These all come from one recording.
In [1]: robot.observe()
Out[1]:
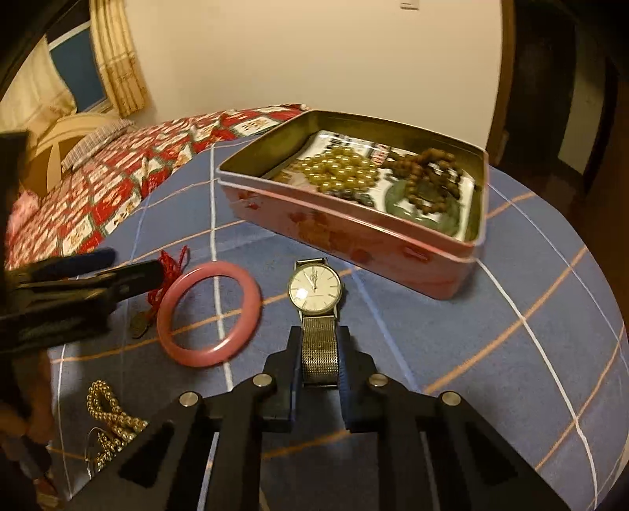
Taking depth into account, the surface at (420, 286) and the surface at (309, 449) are 109 mm apart.
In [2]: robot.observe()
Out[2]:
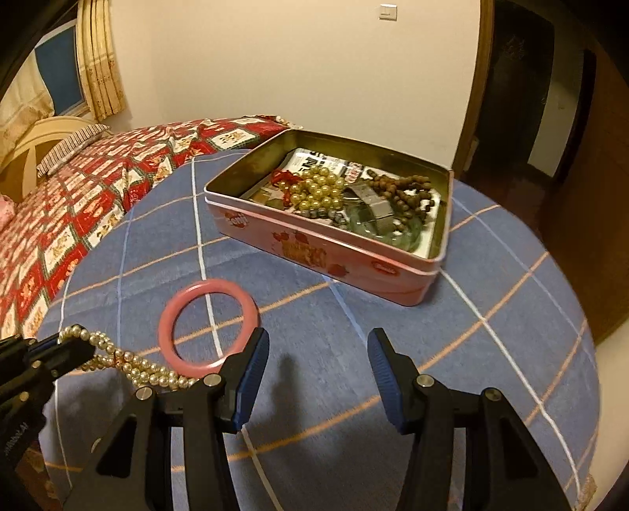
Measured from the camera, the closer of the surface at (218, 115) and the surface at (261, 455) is the surface at (261, 455).
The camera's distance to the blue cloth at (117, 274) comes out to 180 mm.
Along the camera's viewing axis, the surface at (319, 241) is 160 mm out.
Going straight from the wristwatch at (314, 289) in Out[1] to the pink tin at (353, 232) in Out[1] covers 40 mm.
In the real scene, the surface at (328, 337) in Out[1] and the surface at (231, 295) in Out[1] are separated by 75 mm, point to point.
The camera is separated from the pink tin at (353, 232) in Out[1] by 137 mm.
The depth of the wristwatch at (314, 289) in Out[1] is 138 mm.
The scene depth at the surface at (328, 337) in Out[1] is 116 mm.
